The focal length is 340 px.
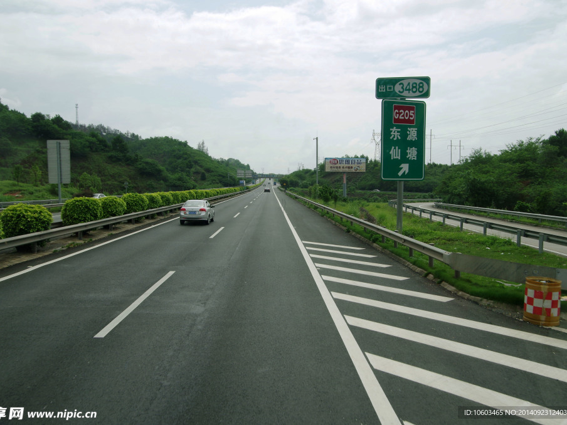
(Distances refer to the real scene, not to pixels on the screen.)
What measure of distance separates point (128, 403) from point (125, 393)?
0.57 feet

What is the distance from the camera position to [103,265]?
8879 millimetres

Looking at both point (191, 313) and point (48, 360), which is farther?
point (191, 313)

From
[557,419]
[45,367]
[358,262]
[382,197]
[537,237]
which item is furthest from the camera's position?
[382,197]

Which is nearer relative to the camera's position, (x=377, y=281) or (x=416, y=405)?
(x=416, y=405)

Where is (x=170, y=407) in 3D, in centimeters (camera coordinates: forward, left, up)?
(312, 102, -177)

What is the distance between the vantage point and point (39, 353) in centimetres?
412

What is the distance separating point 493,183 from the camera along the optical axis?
39.8 meters

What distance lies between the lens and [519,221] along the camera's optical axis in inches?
975

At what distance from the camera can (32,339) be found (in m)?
4.51

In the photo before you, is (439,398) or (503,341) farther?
(503,341)

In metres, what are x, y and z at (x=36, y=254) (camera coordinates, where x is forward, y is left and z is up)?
(10.05, 7.17, -1.21)

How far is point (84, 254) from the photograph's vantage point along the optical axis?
10.2 m

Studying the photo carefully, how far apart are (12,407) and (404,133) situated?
37.8 ft

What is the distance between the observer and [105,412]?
3046 mm

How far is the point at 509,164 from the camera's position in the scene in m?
44.5

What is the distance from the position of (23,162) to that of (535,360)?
96.5 metres

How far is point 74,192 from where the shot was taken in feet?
184

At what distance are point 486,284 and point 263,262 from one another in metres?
5.38

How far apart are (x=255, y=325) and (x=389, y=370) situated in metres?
2.02

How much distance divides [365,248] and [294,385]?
30.5ft

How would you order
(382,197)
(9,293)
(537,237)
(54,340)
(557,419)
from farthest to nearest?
1. (382,197)
2. (537,237)
3. (9,293)
4. (54,340)
5. (557,419)

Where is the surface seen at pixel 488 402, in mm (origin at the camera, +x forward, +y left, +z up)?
(3283, -1960, -1822)
